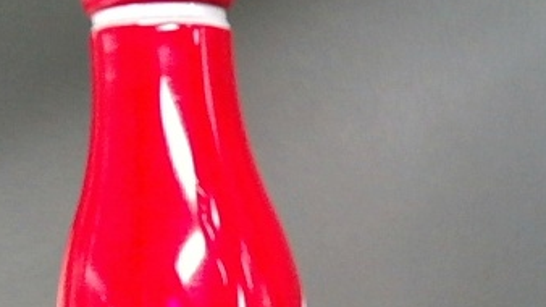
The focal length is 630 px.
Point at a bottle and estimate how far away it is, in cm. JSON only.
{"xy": [180, 304], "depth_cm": 10.6}
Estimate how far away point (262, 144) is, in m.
0.37
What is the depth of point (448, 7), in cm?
36.0
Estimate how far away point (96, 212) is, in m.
0.11
